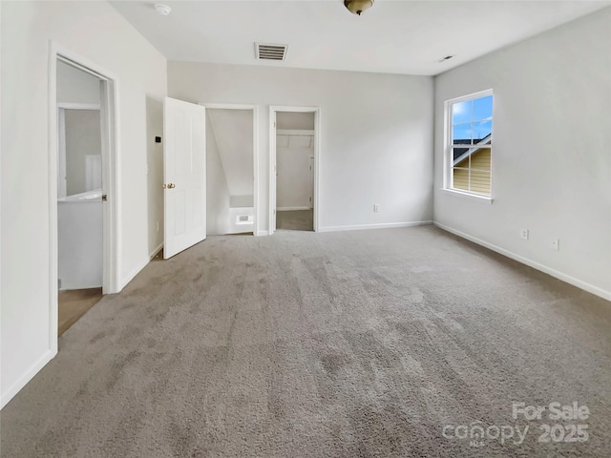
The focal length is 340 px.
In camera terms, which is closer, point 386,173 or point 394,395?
point 394,395

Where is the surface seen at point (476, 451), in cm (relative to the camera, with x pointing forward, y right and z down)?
(146, 73, 95)

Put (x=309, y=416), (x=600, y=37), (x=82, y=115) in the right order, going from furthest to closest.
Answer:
1. (x=82, y=115)
2. (x=600, y=37)
3. (x=309, y=416)

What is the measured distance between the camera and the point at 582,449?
148 cm

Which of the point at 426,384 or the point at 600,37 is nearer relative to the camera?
the point at 426,384

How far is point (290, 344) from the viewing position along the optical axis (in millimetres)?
2309

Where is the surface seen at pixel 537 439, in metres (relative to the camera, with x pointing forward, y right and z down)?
(1.53, 1.03, 0.94)

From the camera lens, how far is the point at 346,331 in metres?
2.48

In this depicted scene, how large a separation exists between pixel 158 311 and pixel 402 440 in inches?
82.5

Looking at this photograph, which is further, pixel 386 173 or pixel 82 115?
pixel 386 173

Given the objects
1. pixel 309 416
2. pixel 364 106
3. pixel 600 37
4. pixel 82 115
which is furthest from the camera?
pixel 364 106

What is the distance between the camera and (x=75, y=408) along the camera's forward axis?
1.70 meters

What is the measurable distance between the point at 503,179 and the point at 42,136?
4.66 meters

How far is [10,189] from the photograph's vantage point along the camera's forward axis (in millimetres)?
1785

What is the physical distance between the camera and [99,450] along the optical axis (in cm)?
146

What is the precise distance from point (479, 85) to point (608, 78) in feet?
5.97

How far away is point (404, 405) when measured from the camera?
173 centimetres

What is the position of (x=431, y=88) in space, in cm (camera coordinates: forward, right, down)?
(580, 212, -238)

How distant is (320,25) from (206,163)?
10.4 feet

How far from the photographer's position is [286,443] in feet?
4.94

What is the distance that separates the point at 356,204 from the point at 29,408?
483 cm

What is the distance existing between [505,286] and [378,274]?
1.21 m

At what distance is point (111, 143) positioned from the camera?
3.11m
